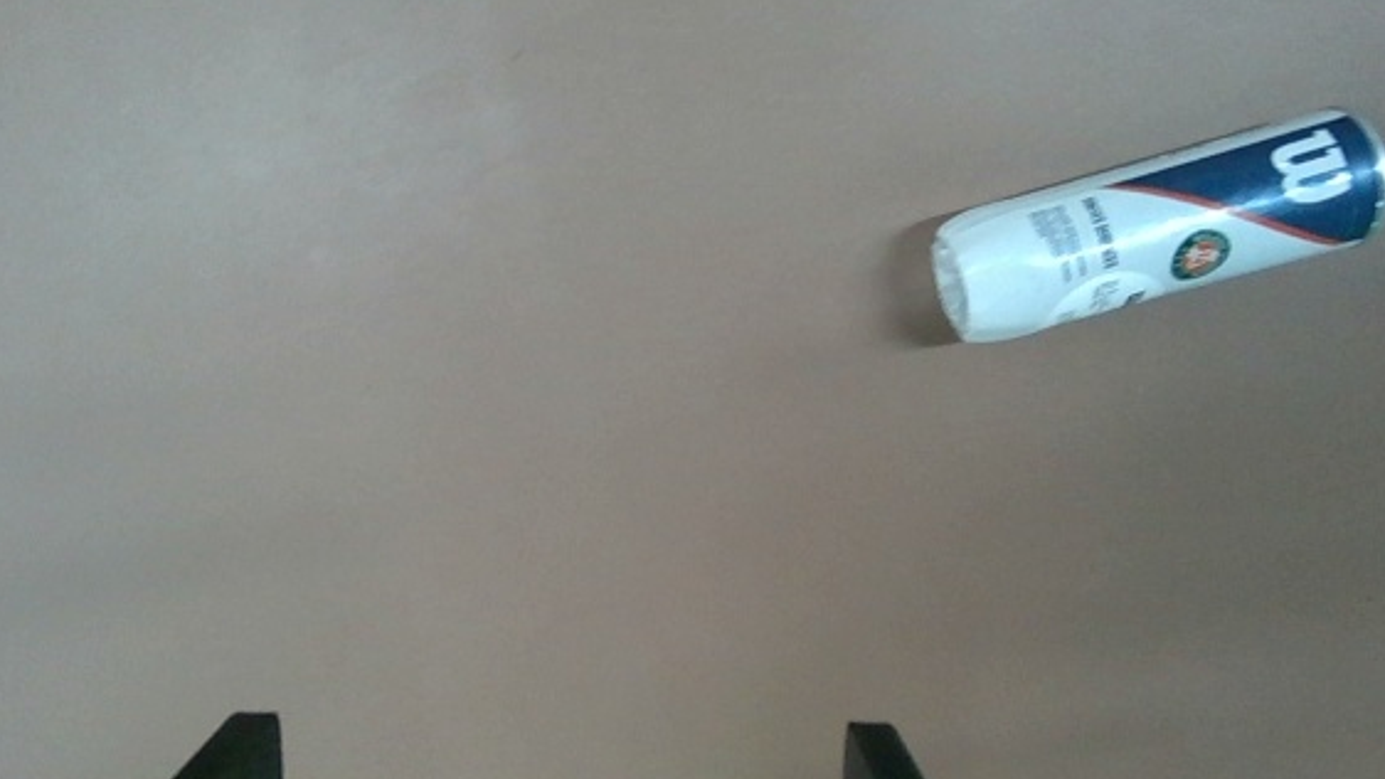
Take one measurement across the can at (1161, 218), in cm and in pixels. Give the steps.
True size ≈ 7.0 cm
Endpoints: (1146, 160), (1181, 289)
Size in pixels = √((1181 − 1146)² + (289 − 160)²) = 134 px
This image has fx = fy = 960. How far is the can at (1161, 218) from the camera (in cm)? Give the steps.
Distance from the camera = focal length × true size / size in pixels = 960 × 7.0 / 134 = 50.1 cm
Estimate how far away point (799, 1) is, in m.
0.528
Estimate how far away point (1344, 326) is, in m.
0.567
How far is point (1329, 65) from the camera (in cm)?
52.6
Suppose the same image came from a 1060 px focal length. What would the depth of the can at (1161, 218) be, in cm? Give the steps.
Distance from the camera = focal length × true size / size in pixels = 1060 × 7.0 / 134 = 55.4 cm
